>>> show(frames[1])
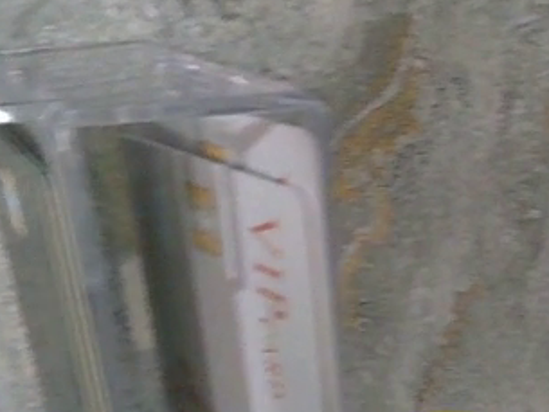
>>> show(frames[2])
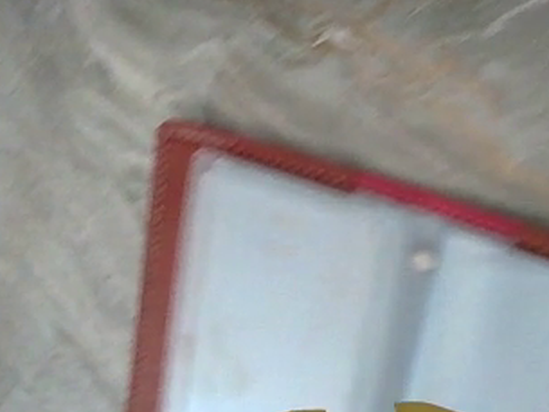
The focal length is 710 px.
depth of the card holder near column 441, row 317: 0.167 m.
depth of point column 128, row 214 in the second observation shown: 0.222 m.
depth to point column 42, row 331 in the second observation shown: 0.255 m.
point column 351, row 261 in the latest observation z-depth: 0.177 m.
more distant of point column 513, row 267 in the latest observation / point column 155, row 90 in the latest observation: Point column 155, row 90 in the latest observation.
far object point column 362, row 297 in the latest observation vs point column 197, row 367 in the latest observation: Point column 197, row 367 in the latest observation.
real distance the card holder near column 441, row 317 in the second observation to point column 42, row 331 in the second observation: 0.149 m.
